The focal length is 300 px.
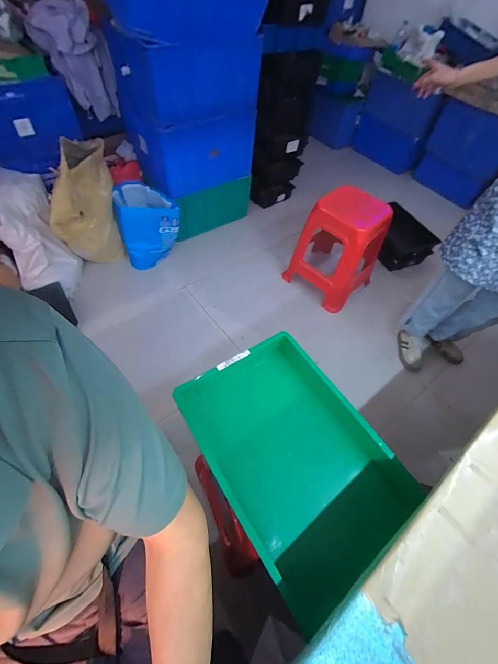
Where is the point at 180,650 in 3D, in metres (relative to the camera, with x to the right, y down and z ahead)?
(-0.070, 0.323, 0.300)

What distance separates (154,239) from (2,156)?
2.186 feet

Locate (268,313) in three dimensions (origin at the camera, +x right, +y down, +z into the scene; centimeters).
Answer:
(9.8, -9.2, 150.9)

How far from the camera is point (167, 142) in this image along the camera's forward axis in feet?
4.624

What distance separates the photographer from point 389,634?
0.367 m

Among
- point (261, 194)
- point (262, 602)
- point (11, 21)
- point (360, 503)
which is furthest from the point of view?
point (261, 194)

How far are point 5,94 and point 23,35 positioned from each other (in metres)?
0.238

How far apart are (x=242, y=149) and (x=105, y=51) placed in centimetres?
67.9

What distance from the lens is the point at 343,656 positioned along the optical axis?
35.5 cm

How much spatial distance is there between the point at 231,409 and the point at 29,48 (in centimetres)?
153.2

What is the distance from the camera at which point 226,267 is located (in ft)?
5.483

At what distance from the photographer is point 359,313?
1.580 metres

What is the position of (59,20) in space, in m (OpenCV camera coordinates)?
(-0.679, -1.118, 1.058)

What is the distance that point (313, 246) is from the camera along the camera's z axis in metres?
1.757

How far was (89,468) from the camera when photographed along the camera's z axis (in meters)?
0.215

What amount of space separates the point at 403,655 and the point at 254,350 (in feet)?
1.968

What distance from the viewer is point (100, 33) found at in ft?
3.677

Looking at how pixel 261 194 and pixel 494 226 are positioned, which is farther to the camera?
pixel 261 194

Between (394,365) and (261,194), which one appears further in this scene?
(261,194)

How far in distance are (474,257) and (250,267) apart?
1.041m

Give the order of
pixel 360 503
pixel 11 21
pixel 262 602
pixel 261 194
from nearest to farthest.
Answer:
pixel 360 503
pixel 262 602
pixel 11 21
pixel 261 194

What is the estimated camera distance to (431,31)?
186.6 cm

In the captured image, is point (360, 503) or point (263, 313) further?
point (263, 313)
